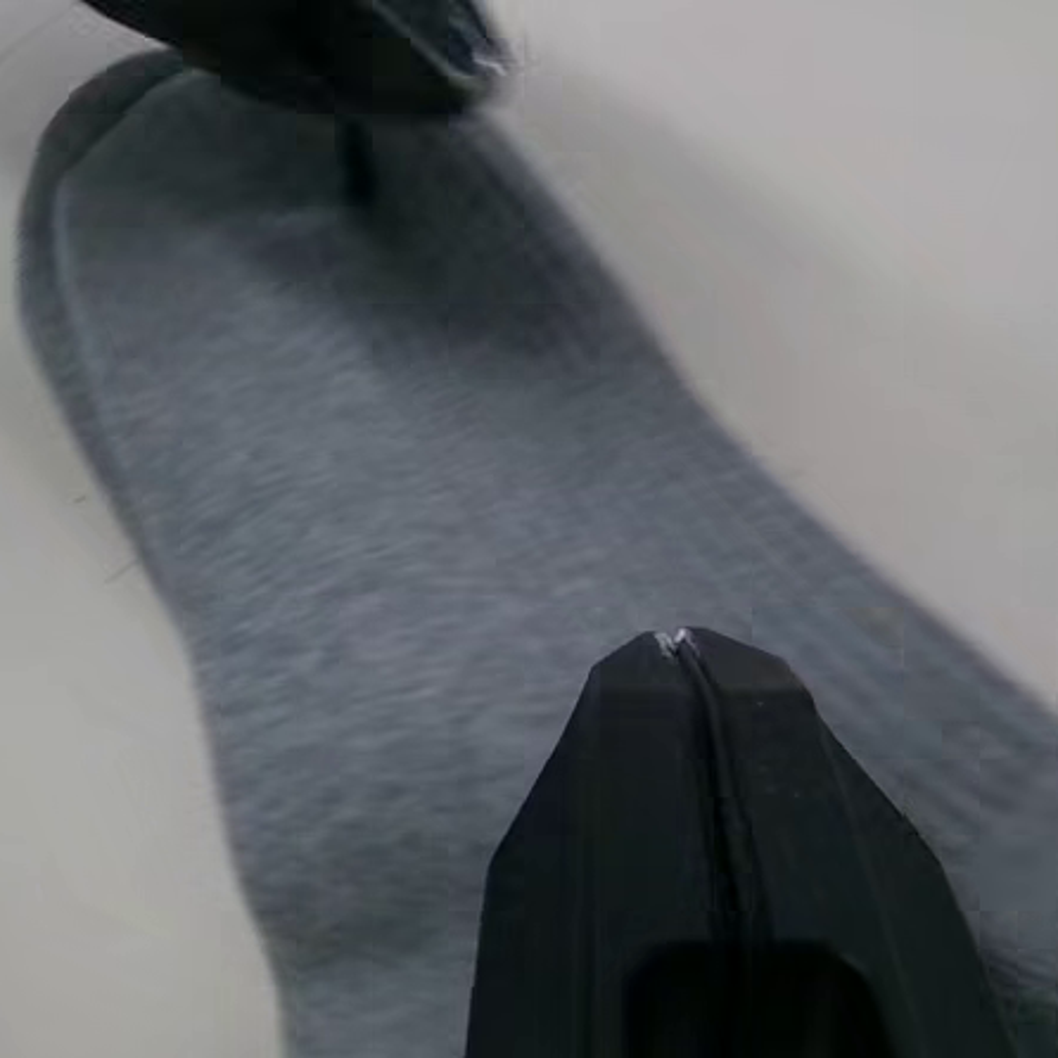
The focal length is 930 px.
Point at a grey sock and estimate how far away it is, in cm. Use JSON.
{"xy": [413, 473], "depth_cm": 12.5}
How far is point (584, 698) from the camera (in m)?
0.078
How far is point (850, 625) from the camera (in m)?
0.110
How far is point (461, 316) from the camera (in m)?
0.141
